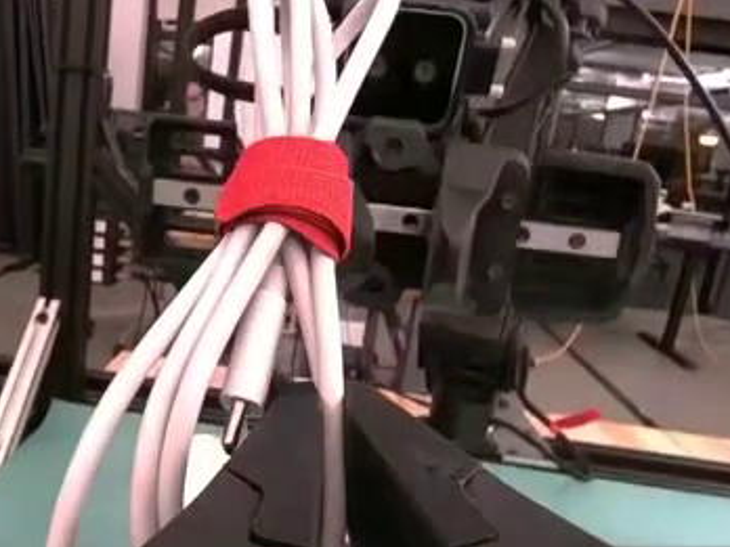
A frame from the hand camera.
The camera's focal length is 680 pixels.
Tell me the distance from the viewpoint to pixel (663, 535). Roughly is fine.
around 531 millimeters
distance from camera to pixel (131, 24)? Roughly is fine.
around 3500 millimeters
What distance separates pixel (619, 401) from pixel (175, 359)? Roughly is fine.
around 3302 millimeters
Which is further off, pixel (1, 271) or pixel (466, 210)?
pixel (1, 271)
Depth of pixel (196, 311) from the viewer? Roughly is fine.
around 104 millimeters
